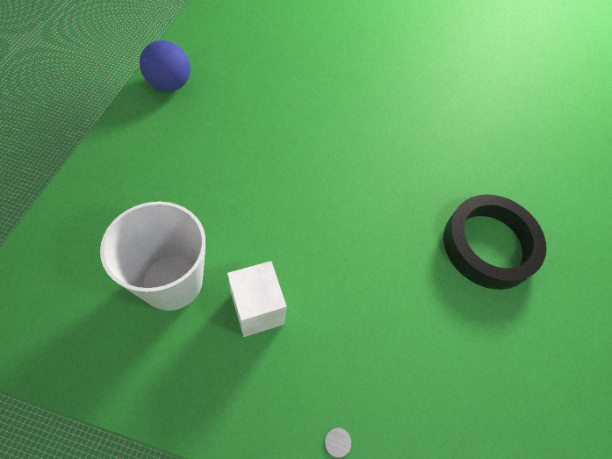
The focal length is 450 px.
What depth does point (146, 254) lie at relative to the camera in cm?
42.3

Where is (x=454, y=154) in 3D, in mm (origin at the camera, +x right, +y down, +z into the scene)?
(183, -92, 544)

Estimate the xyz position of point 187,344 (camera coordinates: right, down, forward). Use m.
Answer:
(-0.108, 0.105, 0.408)

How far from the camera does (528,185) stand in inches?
20.92

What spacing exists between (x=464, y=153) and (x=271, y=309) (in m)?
0.326

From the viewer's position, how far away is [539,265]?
45.1 cm

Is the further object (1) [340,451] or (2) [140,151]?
(2) [140,151]

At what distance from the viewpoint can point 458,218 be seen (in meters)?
0.471

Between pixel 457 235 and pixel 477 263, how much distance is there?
0.115 ft

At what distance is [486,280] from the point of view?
44.9 centimetres

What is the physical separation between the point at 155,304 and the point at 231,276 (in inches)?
2.91

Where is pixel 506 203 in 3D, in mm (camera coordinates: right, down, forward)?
(222, -29, 486)

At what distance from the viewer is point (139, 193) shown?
48.1cm

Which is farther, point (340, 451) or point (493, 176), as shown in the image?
point (493, 176)

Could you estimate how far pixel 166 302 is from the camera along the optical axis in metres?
0.387

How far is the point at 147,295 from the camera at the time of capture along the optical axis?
358 mm

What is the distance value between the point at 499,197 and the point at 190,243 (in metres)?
0.333

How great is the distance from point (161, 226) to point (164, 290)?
77 millimetres

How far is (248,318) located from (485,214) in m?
0.298

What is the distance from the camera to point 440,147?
549 mm
